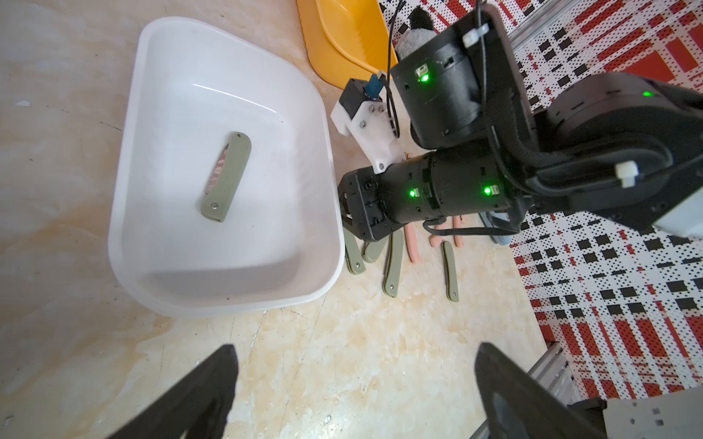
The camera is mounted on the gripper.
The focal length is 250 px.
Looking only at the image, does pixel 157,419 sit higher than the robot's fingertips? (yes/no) no
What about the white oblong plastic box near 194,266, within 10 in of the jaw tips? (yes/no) yes
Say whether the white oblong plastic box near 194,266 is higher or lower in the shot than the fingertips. higher
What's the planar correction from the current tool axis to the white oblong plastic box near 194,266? 5.5 in left and 1.7 in down
